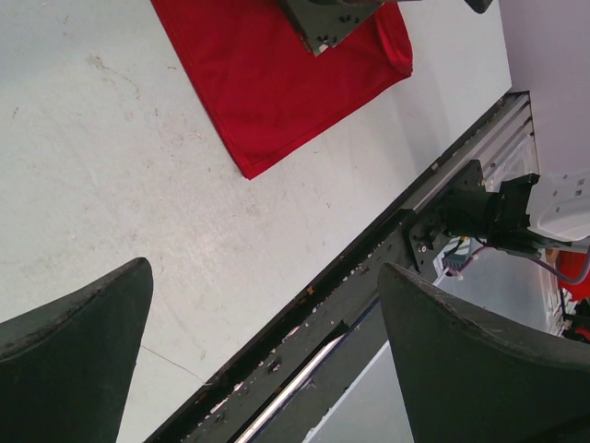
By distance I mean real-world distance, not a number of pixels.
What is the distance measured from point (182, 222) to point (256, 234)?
0.08 metres

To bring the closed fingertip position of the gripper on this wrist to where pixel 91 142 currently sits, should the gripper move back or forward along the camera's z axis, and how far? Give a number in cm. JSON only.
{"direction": "forward", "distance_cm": 11.9}

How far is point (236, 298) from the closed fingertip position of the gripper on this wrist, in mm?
223

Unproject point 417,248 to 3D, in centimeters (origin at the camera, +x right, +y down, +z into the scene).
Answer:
(15.8, 3.5, 52.7)

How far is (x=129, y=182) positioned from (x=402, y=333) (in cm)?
23.6

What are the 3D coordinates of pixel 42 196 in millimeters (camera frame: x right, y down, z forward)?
(-168, -17, 251)

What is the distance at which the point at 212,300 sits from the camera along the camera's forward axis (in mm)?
345

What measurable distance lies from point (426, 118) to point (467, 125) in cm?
11.0

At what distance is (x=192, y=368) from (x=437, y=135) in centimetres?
43.0

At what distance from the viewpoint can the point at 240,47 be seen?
33.6 centimetres

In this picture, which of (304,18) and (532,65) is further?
(532,65)

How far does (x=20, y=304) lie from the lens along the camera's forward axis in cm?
24.8

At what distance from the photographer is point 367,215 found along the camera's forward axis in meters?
0.47

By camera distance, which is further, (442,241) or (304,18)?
(442,241)

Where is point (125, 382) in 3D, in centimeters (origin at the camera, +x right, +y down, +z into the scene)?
(-5.4, 5.1, 12.1)

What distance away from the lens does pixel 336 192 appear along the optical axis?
434 millimetres

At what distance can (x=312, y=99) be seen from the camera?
1.295 ft

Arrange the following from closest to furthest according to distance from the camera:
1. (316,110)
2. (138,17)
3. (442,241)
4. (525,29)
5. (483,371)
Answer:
(483,371), (138,17), (316,110), (442,241), (525,29)

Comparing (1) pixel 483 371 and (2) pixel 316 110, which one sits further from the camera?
(2) pixel 316 110

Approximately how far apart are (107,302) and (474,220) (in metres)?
0.50

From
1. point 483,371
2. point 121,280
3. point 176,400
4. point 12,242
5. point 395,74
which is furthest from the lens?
point 395,74

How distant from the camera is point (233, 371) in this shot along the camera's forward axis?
1.214ft

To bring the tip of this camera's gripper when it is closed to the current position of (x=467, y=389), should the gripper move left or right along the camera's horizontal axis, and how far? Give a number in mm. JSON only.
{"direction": "right", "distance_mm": 49}

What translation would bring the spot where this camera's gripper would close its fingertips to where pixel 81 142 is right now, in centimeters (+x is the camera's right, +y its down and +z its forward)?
(-13.6, -7.3, 11.5)

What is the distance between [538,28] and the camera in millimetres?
654

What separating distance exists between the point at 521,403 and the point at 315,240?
0.35 meters

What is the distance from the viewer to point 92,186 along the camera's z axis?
10.69 inches
